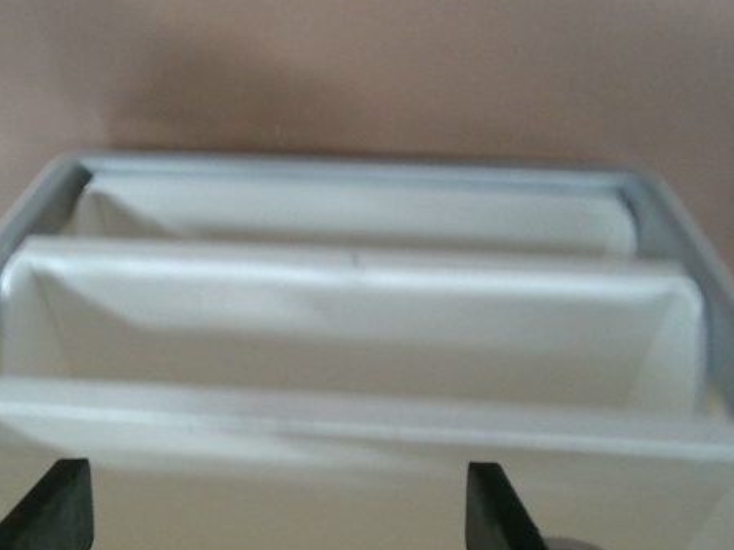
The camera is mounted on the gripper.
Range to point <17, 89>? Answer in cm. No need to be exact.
Approx. 29 centimeters.
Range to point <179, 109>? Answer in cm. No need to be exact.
Approx. 30 centimeters.
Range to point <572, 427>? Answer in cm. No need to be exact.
Approx. 19 centimeters.
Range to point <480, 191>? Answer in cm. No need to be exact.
Approx. 30 centimeters.
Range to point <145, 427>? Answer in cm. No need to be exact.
Approx. 19 centimeters.
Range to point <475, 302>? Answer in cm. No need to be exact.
Approx. 24 centimeters.
